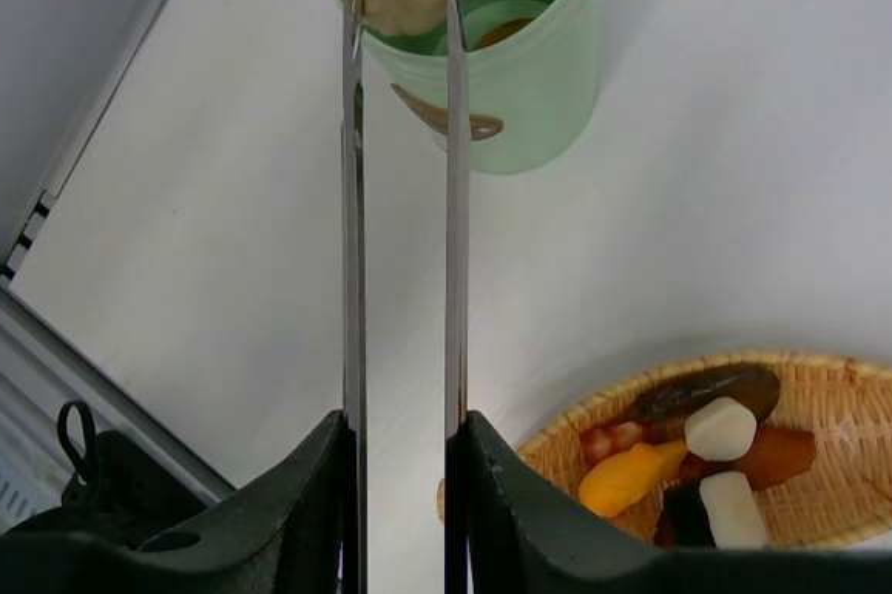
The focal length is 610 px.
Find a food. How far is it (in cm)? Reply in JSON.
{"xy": [713, 511], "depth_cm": 27.6}
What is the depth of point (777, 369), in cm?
30.0
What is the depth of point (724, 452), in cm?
29.7
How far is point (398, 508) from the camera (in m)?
0.378
